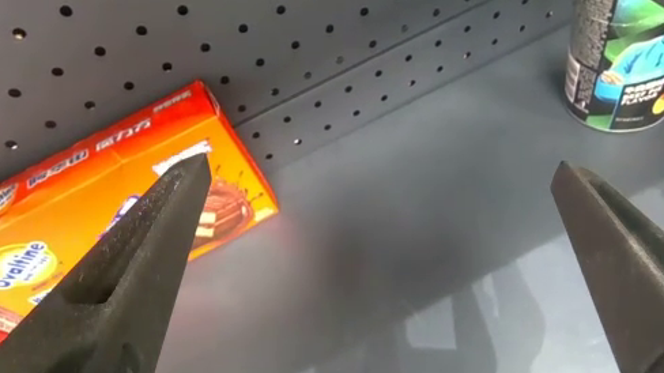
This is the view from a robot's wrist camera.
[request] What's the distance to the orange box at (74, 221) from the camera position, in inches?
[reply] 9.4 inches
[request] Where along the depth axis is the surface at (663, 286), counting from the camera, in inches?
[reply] 3.1 inches
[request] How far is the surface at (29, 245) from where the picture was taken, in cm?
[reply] 23.5 centimetres
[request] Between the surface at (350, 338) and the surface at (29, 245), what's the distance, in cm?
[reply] 17.7 centimetres
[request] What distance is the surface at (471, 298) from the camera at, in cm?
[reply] 25.0 centimetres
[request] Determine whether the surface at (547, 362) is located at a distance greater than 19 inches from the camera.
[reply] No
